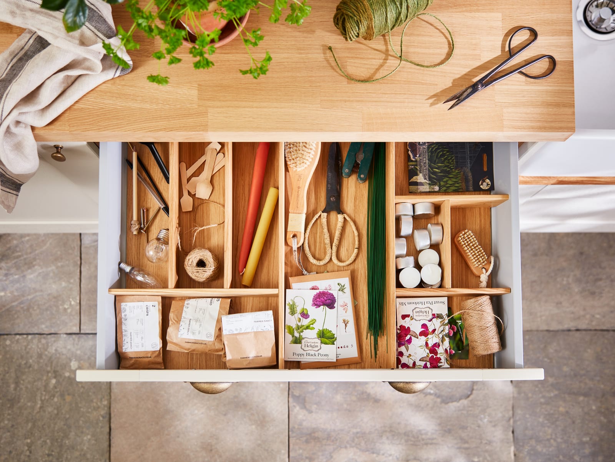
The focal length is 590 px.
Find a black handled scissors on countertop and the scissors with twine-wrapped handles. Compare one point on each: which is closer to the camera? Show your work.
Black handled scissors on countertop: pixel (499, 67), depth ≈ 86.5 cm
Scissors with twine-wrapped handles: pixel (331, 207), depth ≈ 109.1 cm
Comparison: 86.5 < 109.1
Closer to the camera: black handled scissors on countertop
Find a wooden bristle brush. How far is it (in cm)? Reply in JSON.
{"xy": [299, 184], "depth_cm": 105.7}
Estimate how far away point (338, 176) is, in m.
1.096
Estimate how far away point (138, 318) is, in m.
1.041
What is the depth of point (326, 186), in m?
1.093
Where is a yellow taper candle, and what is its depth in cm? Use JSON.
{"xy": [260, 237], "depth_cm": 105.5}
